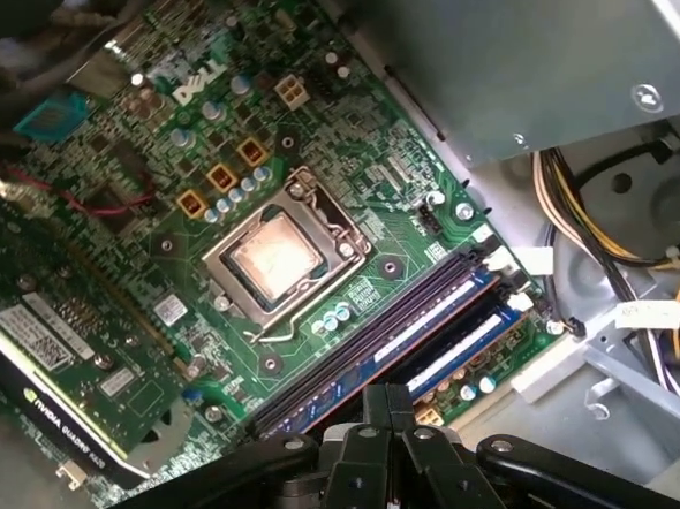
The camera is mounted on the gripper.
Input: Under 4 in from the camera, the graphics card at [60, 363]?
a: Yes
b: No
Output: b: No
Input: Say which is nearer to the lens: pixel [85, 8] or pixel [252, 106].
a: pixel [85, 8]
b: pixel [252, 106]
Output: a: pixel [85, 8]
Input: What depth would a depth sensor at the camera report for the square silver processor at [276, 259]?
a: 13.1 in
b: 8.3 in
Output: b: 8.3 in
